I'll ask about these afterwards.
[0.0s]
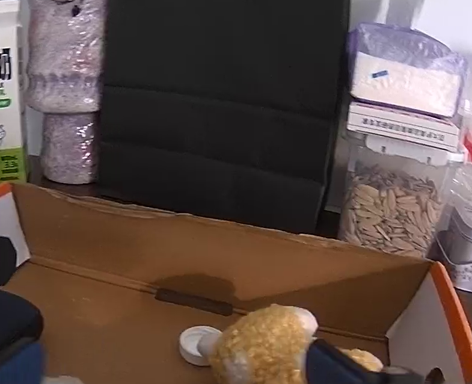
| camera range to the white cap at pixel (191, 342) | 26.5 cm |
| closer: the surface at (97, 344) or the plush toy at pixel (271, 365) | the plush toy at pixel (271, 365) |
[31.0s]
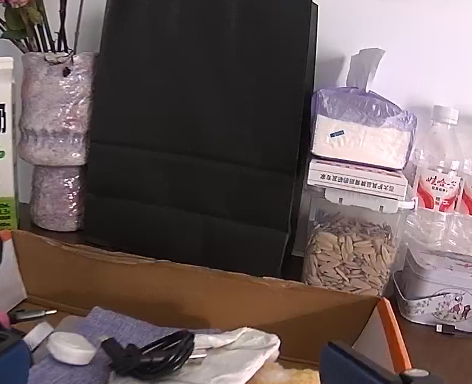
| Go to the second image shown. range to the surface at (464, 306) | 42.5 cm |
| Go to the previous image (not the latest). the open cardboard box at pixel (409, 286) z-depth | 28.3 cm |
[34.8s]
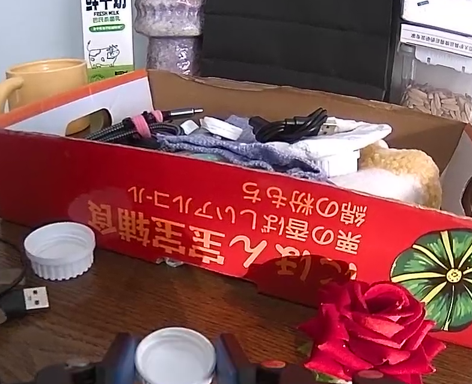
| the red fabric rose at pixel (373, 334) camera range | 15.6 cm |
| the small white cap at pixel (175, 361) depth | 12.5 cm |
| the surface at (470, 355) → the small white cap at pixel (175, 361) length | 16.5 cm |
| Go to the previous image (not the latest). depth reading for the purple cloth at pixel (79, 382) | 21.0 cm |
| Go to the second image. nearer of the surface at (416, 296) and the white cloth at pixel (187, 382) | the white cloth at pixel (187, 382) |
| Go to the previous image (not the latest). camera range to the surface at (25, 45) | 53.1 cm |
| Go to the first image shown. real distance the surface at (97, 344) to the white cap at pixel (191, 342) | 6.2 cm |
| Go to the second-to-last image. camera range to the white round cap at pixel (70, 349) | 23.0 cm |
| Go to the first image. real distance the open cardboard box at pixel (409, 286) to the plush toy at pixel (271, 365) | 13.3 cm |
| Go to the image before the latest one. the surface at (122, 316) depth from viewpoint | 29.7 cm |
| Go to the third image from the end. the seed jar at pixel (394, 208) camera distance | 40.8 cm |
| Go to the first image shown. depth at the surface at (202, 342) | 26.2 cm |
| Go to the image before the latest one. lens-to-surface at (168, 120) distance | 50.2 cm |
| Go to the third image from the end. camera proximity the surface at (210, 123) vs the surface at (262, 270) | the surface at (262, 270) |
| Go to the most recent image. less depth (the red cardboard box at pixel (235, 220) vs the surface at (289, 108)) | the red cardboard box at pixel (235, 220) |
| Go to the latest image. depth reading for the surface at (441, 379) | 18.4 cm |
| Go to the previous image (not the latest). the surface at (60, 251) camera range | 36.0 cm |
